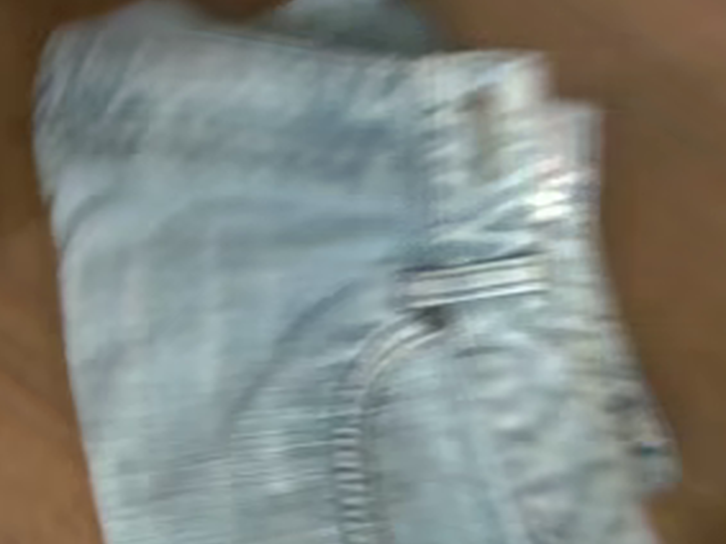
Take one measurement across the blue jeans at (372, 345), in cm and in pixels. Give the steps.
True span ≈ 18.6 cm
Edges: (81, 412), (606, 292)
Apparent span = √((606 − 81)² + (412 − 292)²) = 539 px
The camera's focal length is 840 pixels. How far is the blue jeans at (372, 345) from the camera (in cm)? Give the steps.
Distance from the camera = focal length × true span ÷ apparent span = 840 × 18.6 ÷ 539 = 29.0 cm
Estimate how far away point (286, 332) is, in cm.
26.4
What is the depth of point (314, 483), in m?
0.254
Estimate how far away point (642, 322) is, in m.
0.332
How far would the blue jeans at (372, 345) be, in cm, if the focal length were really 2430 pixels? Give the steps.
Distance from the camera = focal length × true span ÷ apparent span = 2430 × 18.6 ÷ 539 = 83.9 cm
